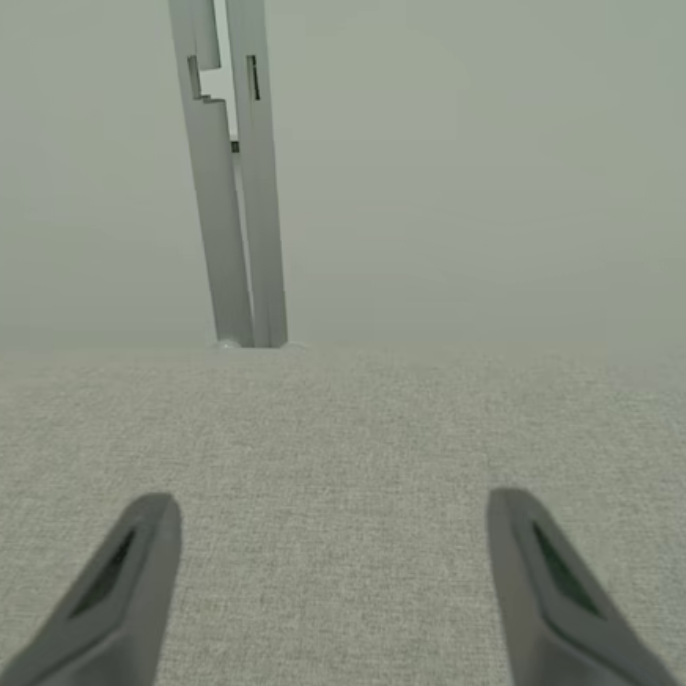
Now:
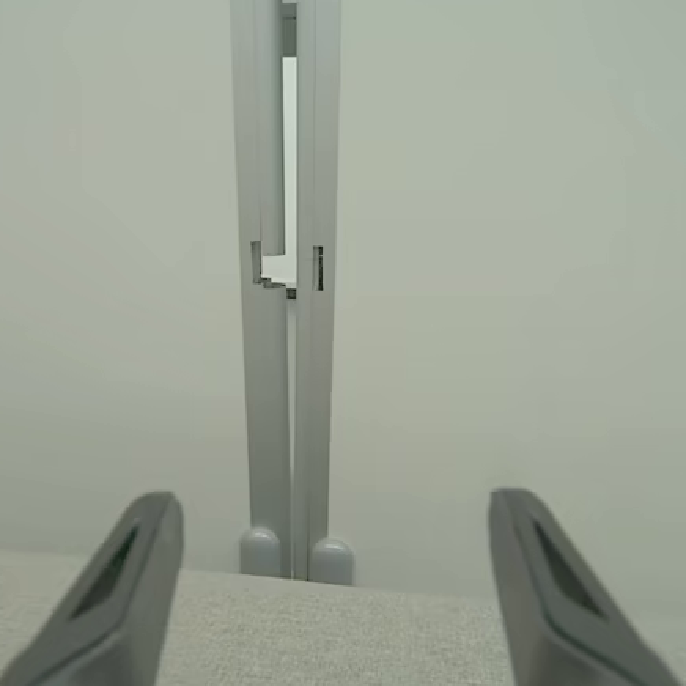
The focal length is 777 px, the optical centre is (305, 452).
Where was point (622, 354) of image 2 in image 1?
[536, 139]
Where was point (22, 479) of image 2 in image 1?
out of view
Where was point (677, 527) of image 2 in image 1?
[593, 299]
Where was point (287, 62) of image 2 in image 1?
out of view
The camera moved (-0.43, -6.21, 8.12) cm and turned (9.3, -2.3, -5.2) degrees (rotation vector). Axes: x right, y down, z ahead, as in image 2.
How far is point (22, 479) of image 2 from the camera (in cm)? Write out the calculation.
Same point in image 1: out of view, so can't triangulate
Depth: about 76.7 cm
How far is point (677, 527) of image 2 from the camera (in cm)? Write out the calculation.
Same point in image 1: (593, 299)
Lens distortion: small
Without the rotation = (593, 299) rotated by (-9.3, 2.3, 5.2) degrees = (631, 453)
Parallax in y = 453 - 527 = -74 px
Pixels from centre = 453 - 452 = 1 px
Depth = (focal length * move down - pixels from centre * move ahead) / parallax = (777 * (-6.21) - 1 * 8.12) / (-74) = (-4825.17 - 8.12) / (-74) = -4833.29 / (-74) = 65.3 cm
